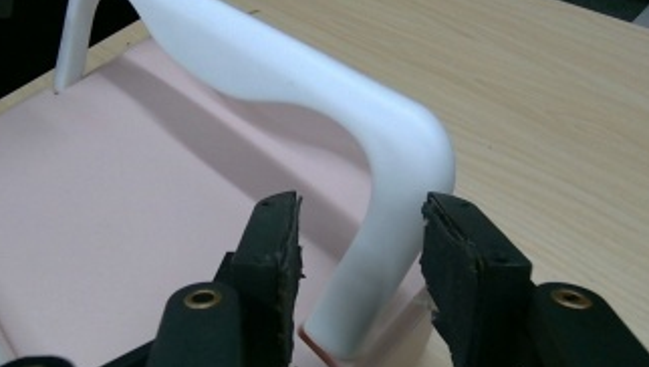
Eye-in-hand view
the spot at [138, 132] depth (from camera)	19.7 cm
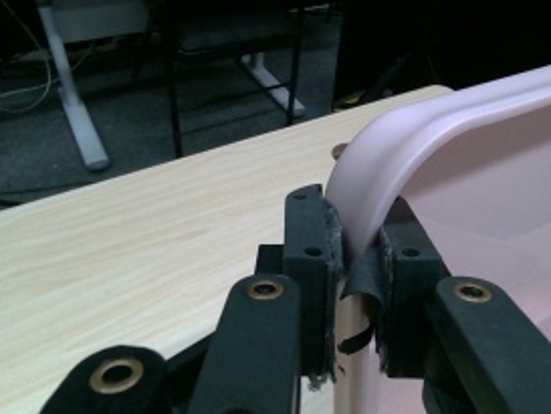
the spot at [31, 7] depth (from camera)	166.6 cm
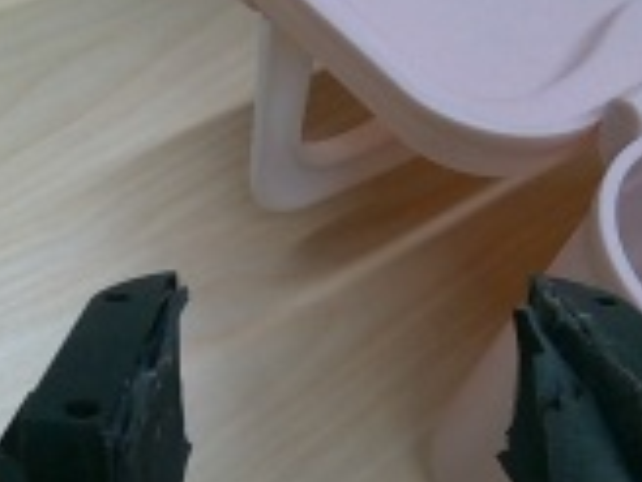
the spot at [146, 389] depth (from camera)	8.0 cm
